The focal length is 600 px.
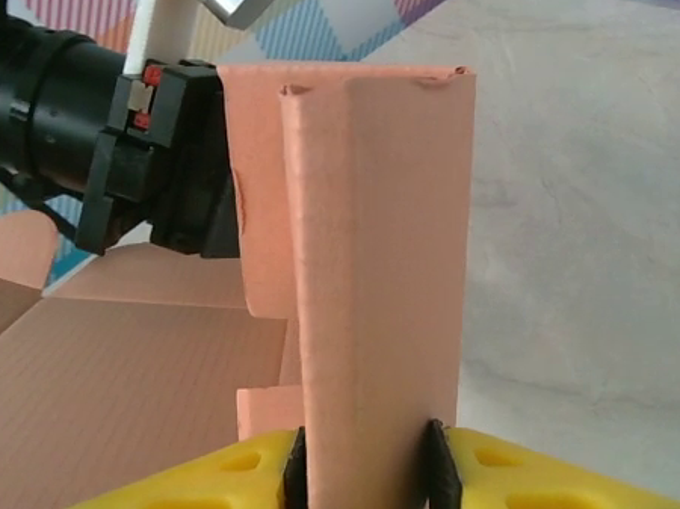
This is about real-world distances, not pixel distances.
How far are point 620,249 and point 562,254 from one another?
0.034 metres

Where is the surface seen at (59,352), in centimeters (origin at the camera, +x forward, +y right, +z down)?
(20.5, -9.5, 3.3)

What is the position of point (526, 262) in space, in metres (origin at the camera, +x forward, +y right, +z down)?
(0.382, 0.121, 0.005)

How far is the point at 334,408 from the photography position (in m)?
0.068

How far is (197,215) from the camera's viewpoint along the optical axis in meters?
0.211

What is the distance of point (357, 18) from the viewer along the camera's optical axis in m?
0.715

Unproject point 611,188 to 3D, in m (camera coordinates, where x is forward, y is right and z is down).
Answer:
(0.391, 0.182, -0.045)

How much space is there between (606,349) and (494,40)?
0.371 metres

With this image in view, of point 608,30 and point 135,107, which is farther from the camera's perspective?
point 608,30

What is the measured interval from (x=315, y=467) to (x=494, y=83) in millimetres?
513

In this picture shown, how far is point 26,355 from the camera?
20.3 cm

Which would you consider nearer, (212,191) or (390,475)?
(390,475)

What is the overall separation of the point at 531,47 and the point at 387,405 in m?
0.542

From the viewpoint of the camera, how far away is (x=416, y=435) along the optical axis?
8.9 centimetres

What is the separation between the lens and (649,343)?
31.1cm

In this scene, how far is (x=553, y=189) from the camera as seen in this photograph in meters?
0.413

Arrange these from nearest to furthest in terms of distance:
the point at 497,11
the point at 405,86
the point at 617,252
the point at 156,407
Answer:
the point at 405,86 < the point at 156,407 < the point at 617,252 < the point at 497,11

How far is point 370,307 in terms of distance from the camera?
6.9cm

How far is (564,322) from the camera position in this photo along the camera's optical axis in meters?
0.342

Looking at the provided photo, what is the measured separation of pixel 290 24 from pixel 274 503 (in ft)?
2.242

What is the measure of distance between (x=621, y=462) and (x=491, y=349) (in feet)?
0.310

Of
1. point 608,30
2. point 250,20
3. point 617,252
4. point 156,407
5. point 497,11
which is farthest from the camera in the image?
point 497,11

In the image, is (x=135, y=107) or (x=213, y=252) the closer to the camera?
(x=135, y=107)
